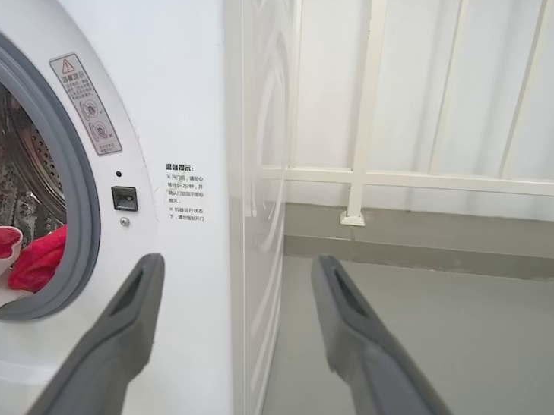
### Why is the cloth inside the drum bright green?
It isn't green; it's red.

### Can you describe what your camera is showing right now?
An open front-loading washing machine with laundry inside stands on the left, with a pale railing and a grey floor on the right and my two gripper fingers in the foreground.

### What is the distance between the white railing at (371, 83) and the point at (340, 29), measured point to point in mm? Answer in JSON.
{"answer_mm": 208}

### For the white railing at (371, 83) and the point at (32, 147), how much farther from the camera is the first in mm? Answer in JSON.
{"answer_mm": 380}

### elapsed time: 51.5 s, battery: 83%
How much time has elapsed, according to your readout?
51.5 s

